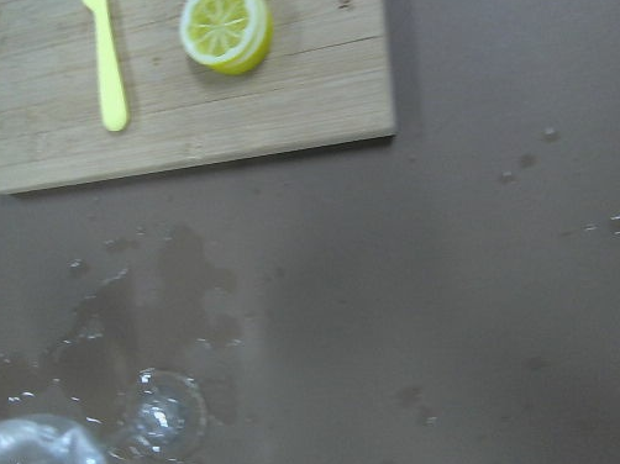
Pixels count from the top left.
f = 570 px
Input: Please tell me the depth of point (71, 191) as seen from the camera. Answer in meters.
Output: 0.463m
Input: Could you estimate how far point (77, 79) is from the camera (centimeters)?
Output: 44.3cm
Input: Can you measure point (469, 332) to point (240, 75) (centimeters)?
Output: 23.7cm
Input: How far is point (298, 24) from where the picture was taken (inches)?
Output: 15.5in
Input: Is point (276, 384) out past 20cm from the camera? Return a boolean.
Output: True
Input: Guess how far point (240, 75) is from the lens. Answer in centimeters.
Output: 40.6cm
